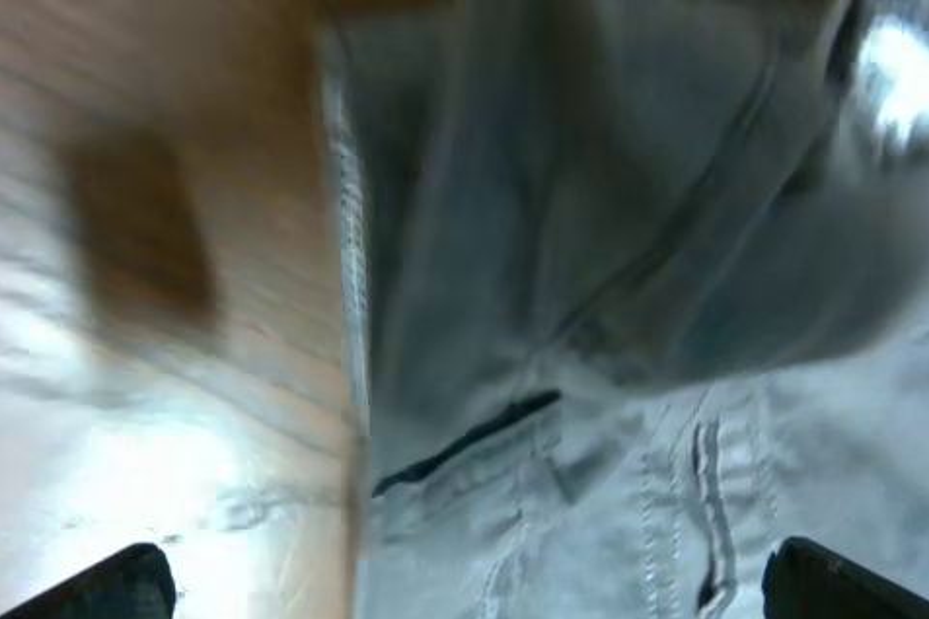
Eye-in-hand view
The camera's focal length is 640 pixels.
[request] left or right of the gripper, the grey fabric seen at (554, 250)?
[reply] right
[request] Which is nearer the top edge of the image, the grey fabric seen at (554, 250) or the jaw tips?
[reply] the grey fabric seen at (554, 250)
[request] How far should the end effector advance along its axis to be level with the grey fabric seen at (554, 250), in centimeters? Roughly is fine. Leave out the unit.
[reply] 7
